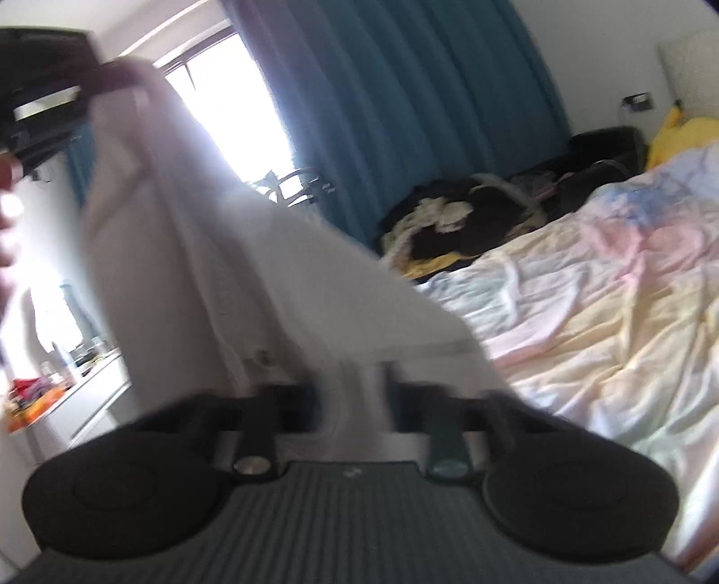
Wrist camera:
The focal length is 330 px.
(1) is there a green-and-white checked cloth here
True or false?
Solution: False
(2) What's the length of the vector from the point at 577,47 to the point at 430,216 (m)? Just the number.
Solution: 1.33
(3) Range to the point at 557,199 (m)? Just the number.
Solution: 1.40
(4) At which pixel can you see a bed, and how far away, in m?
Solution: 584,314, 0.44 m
